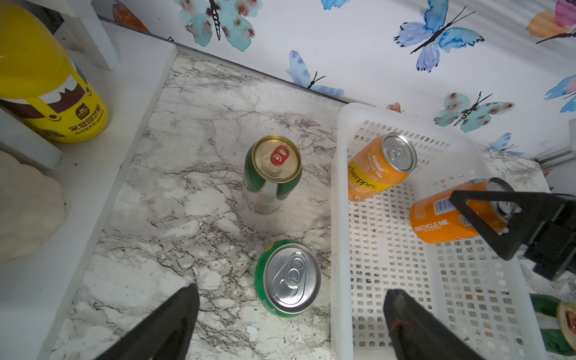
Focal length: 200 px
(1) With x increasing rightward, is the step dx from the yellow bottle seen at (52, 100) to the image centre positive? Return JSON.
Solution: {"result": "yes"}
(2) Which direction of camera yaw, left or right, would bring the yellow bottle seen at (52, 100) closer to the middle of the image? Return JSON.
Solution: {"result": "left"}
